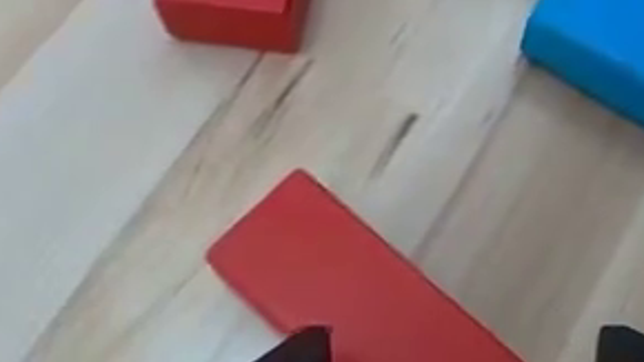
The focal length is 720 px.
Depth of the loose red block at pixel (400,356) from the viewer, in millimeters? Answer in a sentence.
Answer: In this image, the depth of the loose red block at pixel (400,356) is roughly 122 millimeters.
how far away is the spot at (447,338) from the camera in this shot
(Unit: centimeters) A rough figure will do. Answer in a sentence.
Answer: The spot at (447,338) has a depth from the camera of 12 centimeters.
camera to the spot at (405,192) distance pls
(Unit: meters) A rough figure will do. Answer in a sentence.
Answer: From the lens, the spot at (405,192) is about 0.15 meters away.
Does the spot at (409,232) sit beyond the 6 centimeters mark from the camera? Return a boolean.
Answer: True
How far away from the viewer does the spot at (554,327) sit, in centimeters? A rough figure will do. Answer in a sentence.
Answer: The distance between the lens and the spot at (554,327) is 13 centimeters.
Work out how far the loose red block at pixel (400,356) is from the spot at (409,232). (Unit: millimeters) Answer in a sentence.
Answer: In the real scene, the loose red block at pixel (400,356) and the spot at (409,232) are separated by 29 millimeters, point to point.
